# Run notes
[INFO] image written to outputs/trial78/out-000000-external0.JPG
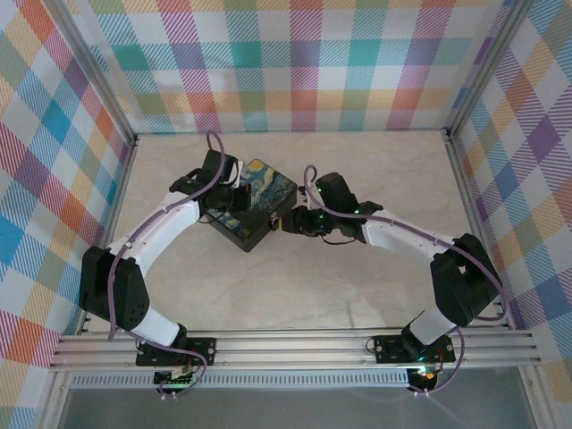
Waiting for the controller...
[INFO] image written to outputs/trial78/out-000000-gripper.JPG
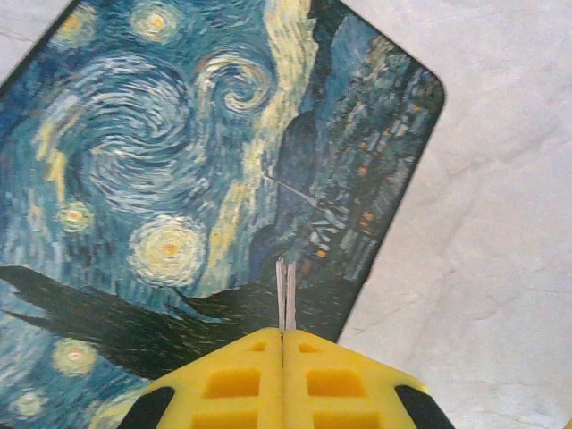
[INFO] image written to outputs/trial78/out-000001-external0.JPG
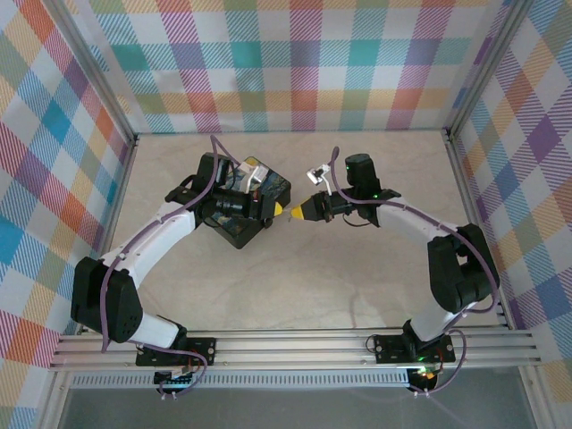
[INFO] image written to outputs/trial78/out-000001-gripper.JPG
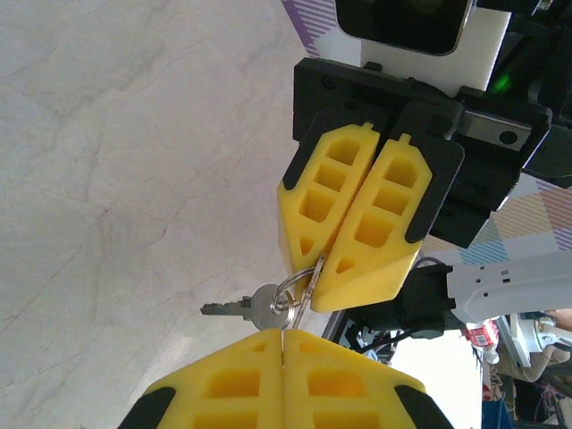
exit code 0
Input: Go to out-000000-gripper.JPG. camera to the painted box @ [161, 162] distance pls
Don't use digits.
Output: Six inches.
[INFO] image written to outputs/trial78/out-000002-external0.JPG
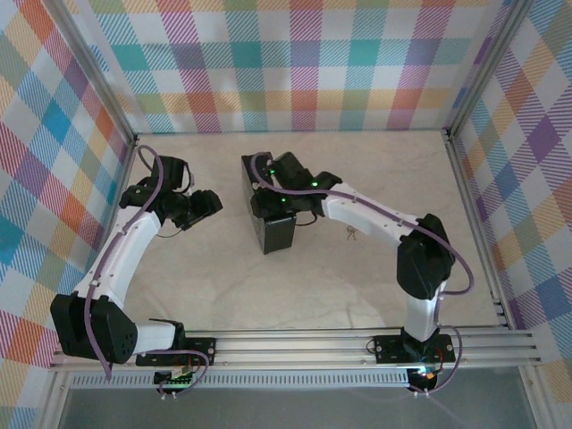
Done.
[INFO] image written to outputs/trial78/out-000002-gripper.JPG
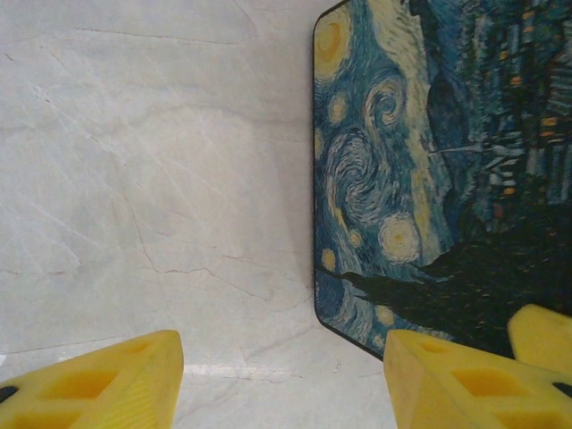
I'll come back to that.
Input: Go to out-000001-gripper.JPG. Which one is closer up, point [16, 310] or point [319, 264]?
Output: Point [319, 264].
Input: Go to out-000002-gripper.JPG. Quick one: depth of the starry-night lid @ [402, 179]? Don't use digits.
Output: Eight inches.
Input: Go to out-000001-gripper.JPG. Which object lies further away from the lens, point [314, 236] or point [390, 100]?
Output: Point [390, 100].
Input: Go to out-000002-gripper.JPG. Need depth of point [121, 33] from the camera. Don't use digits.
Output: Nine inches.
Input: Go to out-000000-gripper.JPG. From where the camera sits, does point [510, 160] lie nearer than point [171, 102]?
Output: Nope.
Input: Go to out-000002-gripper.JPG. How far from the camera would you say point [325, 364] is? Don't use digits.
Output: Twelve inches.
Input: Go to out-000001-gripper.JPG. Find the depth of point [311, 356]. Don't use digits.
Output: Three inches.
